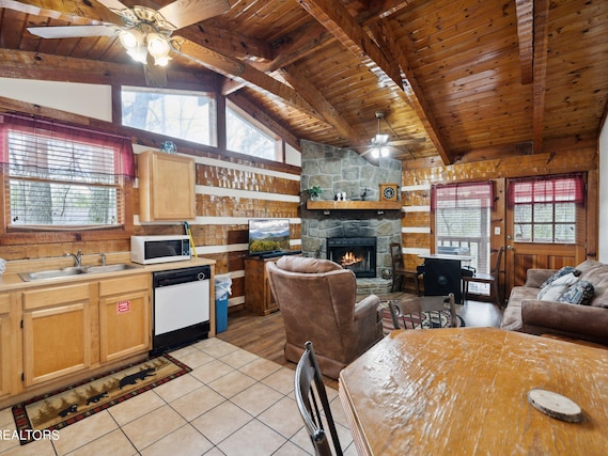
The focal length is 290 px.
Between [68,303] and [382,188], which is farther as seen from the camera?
[382,188]

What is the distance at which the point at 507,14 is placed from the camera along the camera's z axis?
2.99m

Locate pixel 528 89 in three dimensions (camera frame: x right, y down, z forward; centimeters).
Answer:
(294, -182, 384)

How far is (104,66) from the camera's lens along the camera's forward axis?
3246mm

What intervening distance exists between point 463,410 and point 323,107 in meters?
4.31

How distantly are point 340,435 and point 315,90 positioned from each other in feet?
13.9

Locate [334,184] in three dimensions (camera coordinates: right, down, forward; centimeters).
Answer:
(61, -87, 582)

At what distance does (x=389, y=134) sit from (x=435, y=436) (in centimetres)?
511

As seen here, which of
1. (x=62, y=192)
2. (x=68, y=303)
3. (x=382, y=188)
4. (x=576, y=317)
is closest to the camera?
(x=576, y=317)

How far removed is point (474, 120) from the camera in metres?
4.61

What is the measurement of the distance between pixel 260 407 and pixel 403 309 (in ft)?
4.41

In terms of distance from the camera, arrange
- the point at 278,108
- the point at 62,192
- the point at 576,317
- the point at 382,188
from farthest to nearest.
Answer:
1. the point at 382,188
2. the point at 278,108
3. the point at 62,192
4. the point at 576,317

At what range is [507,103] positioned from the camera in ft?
13.6

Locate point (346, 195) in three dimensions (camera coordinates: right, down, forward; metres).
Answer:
(0.84, -0.63, 5.77)

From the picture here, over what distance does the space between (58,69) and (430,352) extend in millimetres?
4017

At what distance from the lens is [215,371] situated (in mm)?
2810

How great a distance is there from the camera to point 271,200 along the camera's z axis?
512 centimetres

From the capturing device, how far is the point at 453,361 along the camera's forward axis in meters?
1.26

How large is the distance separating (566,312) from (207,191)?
4.04 metres

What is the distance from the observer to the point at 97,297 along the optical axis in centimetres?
269

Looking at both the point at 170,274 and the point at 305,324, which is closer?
the point at 305,324

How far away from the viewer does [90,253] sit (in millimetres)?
3138
